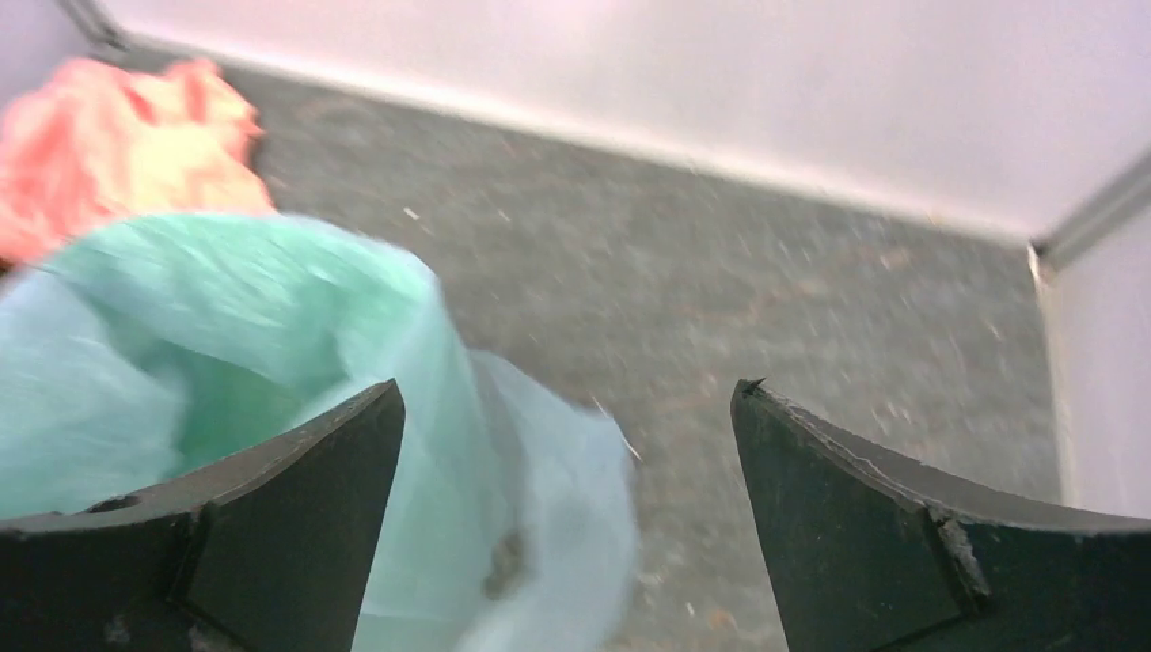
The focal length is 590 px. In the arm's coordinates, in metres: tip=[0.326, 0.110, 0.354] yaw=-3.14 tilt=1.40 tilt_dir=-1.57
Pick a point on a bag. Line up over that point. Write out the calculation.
Bag: pixel (201, 325)
Spot straight below the gripper: (566, 570)
Offset right in the picture ≈ -0.194 m
Offset up in the picture ≈ 0.093 m
Picture right, in the arm's axes = (cos(yaw), sin(yaw)) = (cos(-3.14), sin(-3.14)) = (-1.000, -0.002)
Picture up, in the arm's axes = (-sin(yaw), cos(yaw)) = (0.002, -1.000)
Move = offset right * picture right + offset up * picture up = -0.194 * (-1.000, -0.002) + 0.093 * (0.002, -1.000) = (0.194, -0.093) m
Goal = tip + move = (0.326, 0.110) + (0.194, -0.093) = (0.520, 0.017) m
Length of the move = sqrt(0.194^2 + (-0.093)^2) = 0.215 m
Already lined up (within 0.02 m)? 0.215 >= 0.02, so no
